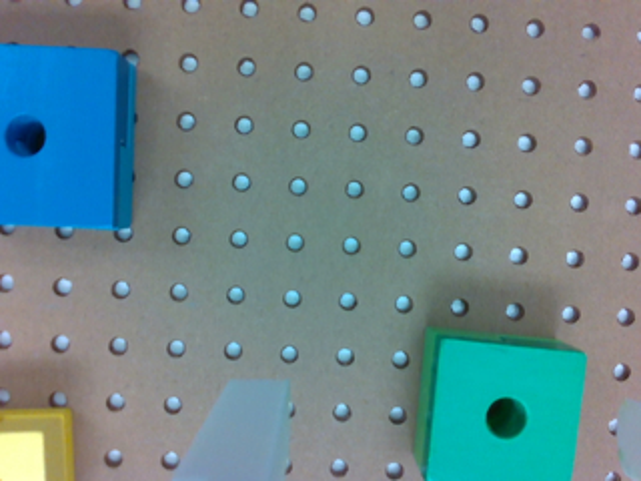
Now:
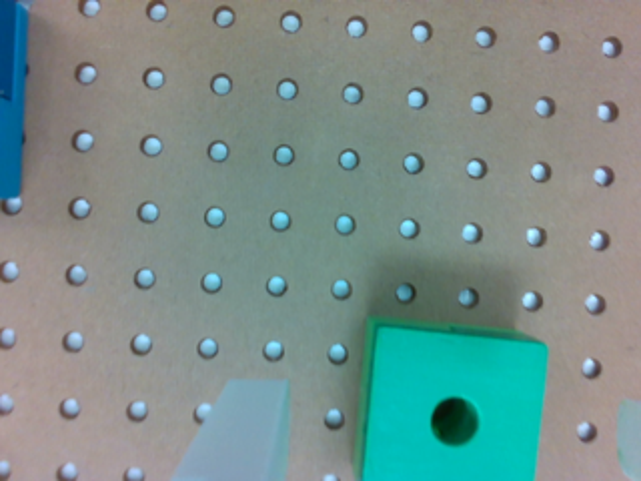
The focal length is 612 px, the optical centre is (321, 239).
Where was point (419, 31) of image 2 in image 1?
[473, 80]
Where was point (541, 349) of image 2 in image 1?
[581, 357]
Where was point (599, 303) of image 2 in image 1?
[629, 316]
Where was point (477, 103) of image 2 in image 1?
[523, 142]
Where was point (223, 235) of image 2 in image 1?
[302, 258]
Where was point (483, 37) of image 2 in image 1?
[529, 85]
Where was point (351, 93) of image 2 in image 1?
[412, 135]
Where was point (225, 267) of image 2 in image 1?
[304, 285]
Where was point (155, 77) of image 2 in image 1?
[244, 123]
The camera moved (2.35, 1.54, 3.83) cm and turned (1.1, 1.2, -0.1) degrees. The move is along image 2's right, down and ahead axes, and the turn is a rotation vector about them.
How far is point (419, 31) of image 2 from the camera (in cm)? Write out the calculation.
Match in image 1: (473, 80)
Lens distortion: small
Without the rotation = (473, 80) rotated by (-1.1, -1.2, 0.1) degrees = (459, 93)
Shift in y = 93 − 31 = 62 px
Pixels from centre = 93 − 239 = -146 px
Depth = (focal length × move down − pixels from centre × move ahead) ÷ shift = (612 × 1.54 − (-146) × 3.83) ÷ 62 = (942.48 − (-559.18)) ÷ 62 = 1501.66 ÷ 62 = 24.2 cm
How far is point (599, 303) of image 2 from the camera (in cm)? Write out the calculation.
Match in image 1: (629, 316)
Lens distortion: small
Without the rotation = (629, 316) rotated by (-1.1, -1.2, 0.1) degrees = (614, 328)
Shift in y = 328 − 303 = 25 px
Pixels from centre = 328 − 239 = 89 px
Depth = (focal length × move down − pixels from centre × move ahead) ÷ shift = (612 × 1.54 − 89 × 3.83) ÷ 25 = (942.48 − 340.87) ÷ 25 = 601.61 ÷ 25 = 24.1 cm
